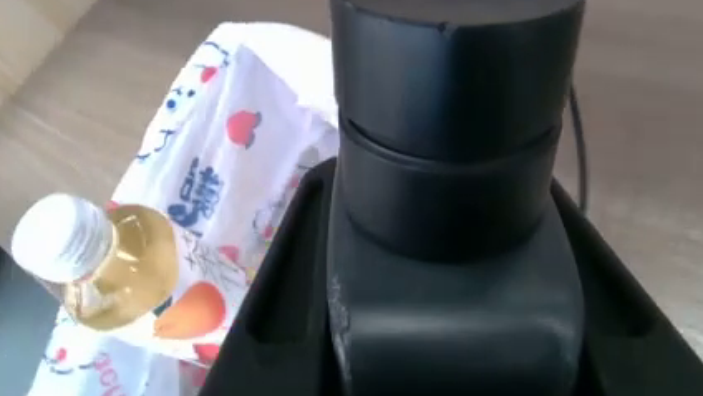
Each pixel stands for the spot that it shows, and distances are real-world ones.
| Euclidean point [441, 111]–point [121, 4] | 83 centimeters |
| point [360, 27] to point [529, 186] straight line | 3 centimeters |
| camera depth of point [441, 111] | 6 centimeters |
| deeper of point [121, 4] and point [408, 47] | point [121, 4] |
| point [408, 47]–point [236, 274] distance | 31 centimeters |
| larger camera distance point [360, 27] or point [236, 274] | point [236, 274] |
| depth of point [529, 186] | 7 centimeters |
